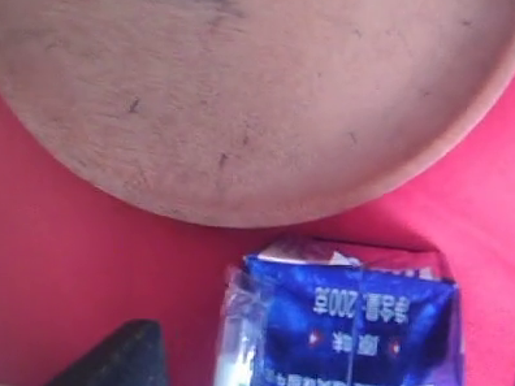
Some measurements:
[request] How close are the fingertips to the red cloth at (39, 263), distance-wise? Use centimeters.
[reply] 10.4 cm
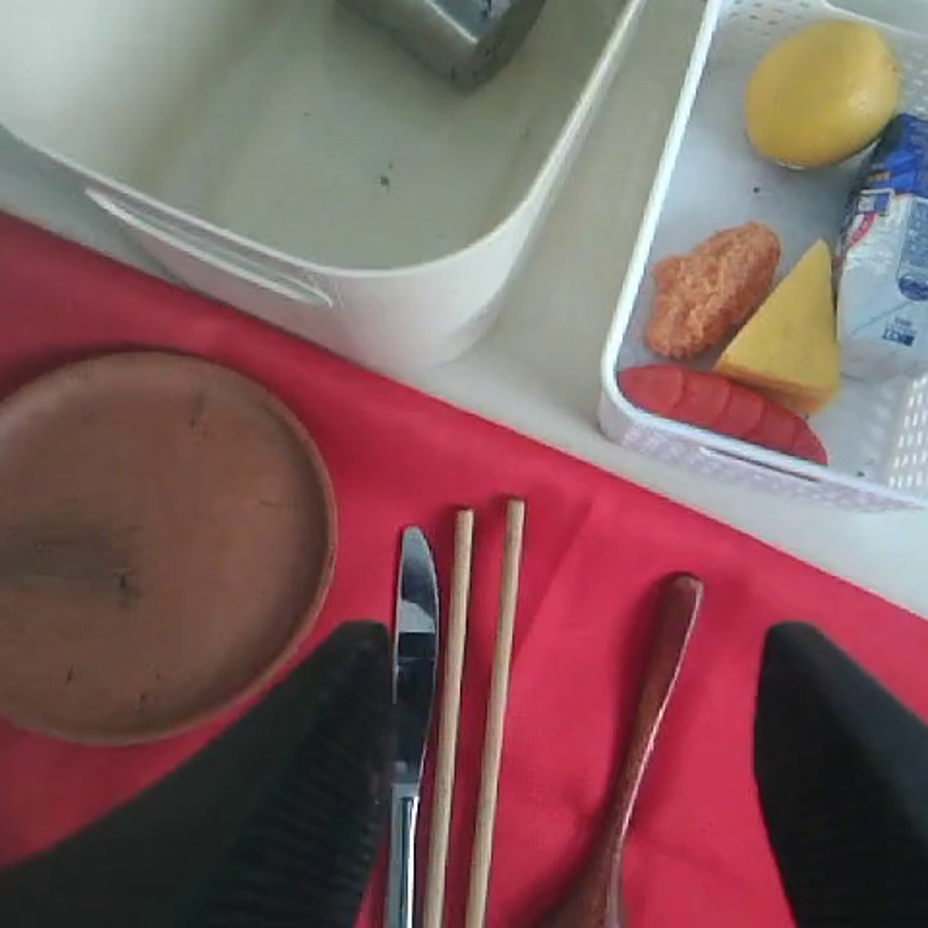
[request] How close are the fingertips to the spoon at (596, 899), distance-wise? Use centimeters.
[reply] 27.5 cm
